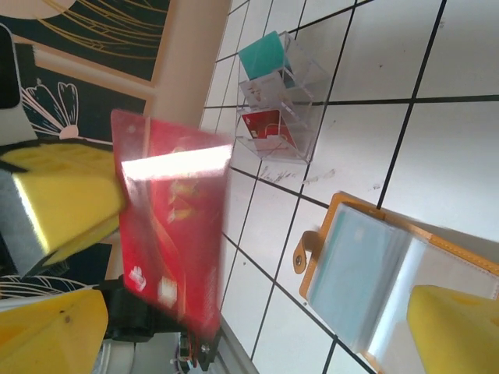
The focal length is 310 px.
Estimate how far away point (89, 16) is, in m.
0.613
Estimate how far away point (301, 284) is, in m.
0.302
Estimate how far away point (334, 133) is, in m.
0.299
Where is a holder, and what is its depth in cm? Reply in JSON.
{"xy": [283, 82], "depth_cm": 30.5}
